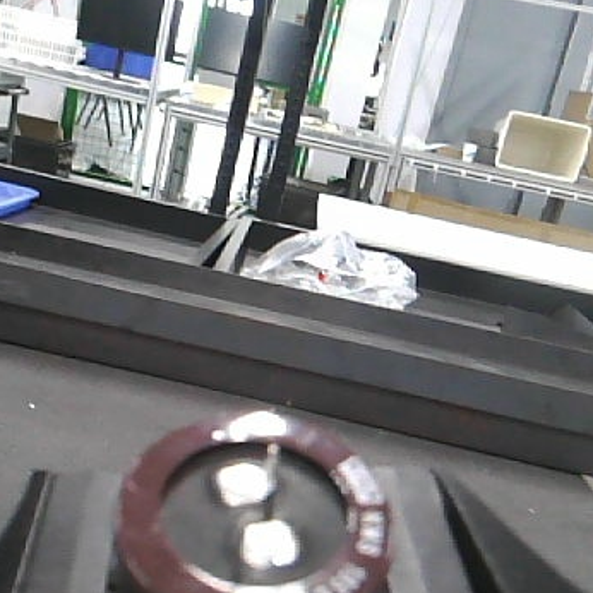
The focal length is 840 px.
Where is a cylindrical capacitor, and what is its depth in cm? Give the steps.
Position in the image: (252, 521)
Edge pixels: (120, 575), (384, 575)
Size in pixels = 384 - 120 = 264 px
Real size: about 2.7 cm
Depth = focal length * real size / size in pixels = 840 * 2.7 / 264 = 8.6 cm
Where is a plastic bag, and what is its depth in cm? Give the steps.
Position in the image: (317, 261)
Edge pixels: (272, 249), (416, 280)
Size in pixels = sqrt((416 - 272)^2 + (280 - 249)^2) = 147 px
Real size: about 26.6 cm
Depth = focal length * real size / size in pixels = 840 * 26.6 / 147 = 152.0 cm
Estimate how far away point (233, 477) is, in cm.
9.5
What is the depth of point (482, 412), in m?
0.764
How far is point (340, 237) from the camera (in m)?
1.559
